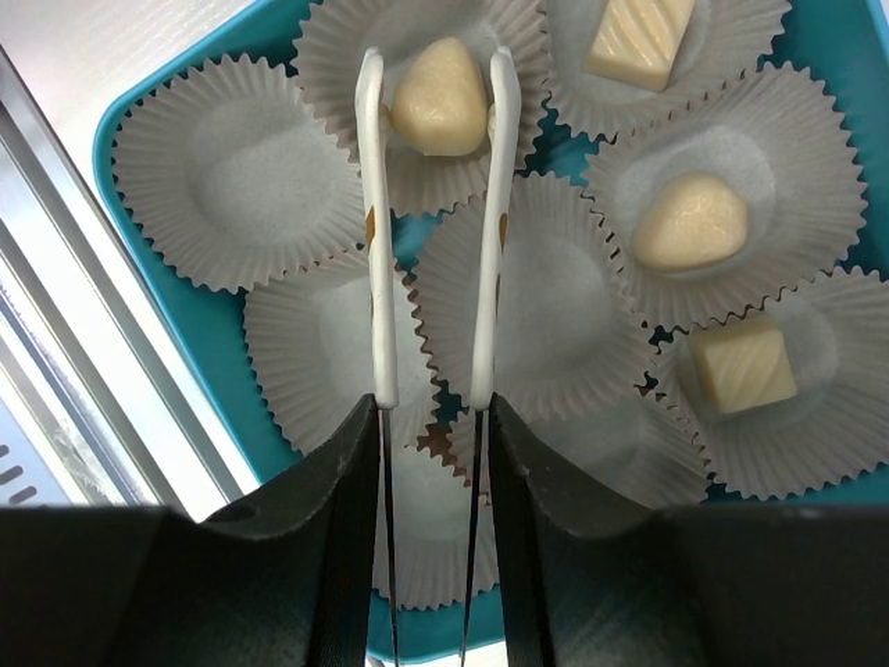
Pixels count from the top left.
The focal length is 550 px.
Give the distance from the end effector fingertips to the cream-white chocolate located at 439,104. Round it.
The fingertips are 3 inches from the cream-white chocolate located at 439,104.

